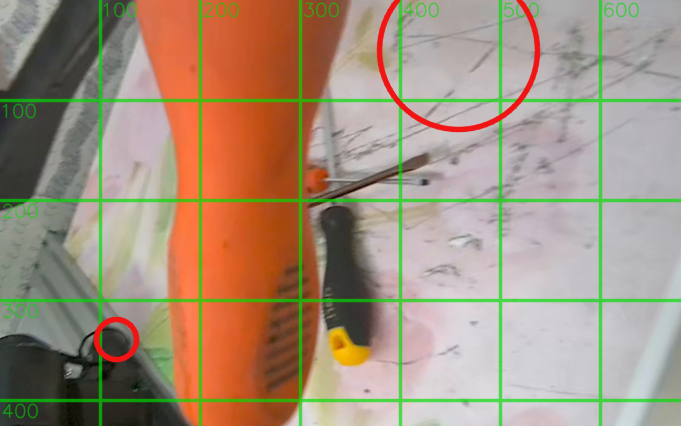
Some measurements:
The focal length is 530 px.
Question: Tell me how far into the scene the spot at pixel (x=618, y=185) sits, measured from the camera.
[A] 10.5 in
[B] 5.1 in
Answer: A

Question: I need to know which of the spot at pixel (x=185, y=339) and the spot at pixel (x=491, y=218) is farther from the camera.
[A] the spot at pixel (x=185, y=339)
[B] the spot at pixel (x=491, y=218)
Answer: B

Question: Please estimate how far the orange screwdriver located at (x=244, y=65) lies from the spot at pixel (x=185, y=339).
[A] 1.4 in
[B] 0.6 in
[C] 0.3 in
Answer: A

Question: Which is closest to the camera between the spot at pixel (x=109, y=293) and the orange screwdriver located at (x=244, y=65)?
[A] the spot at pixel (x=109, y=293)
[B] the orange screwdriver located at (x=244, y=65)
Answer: B

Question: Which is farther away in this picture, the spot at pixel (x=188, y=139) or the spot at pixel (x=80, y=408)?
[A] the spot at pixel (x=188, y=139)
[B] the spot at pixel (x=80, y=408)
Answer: B

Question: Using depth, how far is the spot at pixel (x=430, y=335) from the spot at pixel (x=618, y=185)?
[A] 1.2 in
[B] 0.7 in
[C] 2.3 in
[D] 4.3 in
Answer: D

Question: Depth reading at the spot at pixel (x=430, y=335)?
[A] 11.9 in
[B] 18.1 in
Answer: A

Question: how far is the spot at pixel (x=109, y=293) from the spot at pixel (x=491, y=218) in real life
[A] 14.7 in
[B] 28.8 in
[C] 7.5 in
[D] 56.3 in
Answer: A

